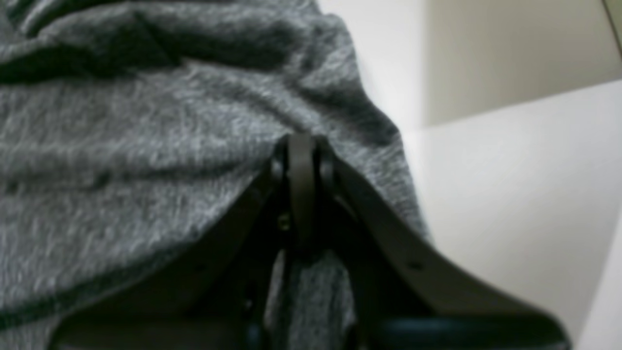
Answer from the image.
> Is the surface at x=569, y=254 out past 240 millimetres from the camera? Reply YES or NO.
NO.
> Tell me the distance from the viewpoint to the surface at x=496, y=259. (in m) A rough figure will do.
Approx. 0.13 metres.
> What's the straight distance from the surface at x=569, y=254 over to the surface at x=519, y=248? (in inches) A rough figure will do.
Approx. 1 inch.
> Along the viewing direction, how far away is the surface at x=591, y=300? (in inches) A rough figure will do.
Approx. 5 inches.
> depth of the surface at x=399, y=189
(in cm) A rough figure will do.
Approx. 12 centimetres.
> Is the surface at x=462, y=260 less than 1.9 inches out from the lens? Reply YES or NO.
NO.
